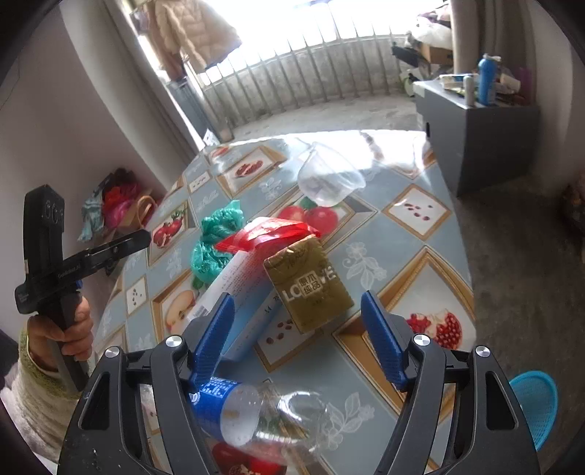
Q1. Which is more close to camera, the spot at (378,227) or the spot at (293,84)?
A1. the spot at (378,227)

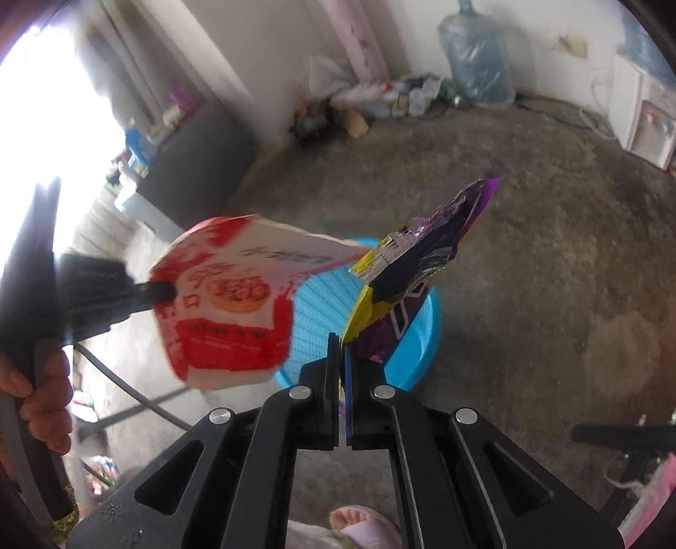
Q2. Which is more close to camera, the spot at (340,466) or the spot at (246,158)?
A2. the spot at (340,466)

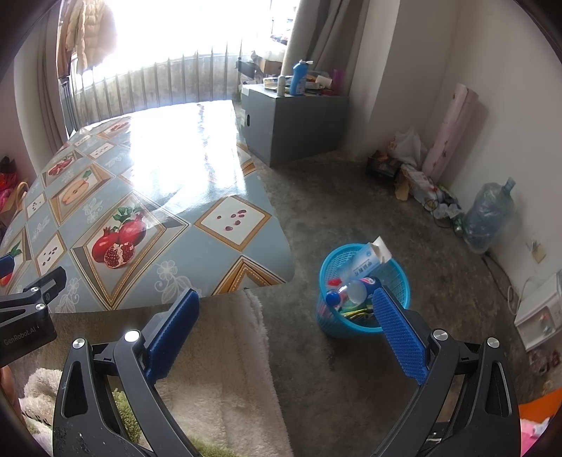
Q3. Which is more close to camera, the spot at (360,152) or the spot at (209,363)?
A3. the spot at (209,363)

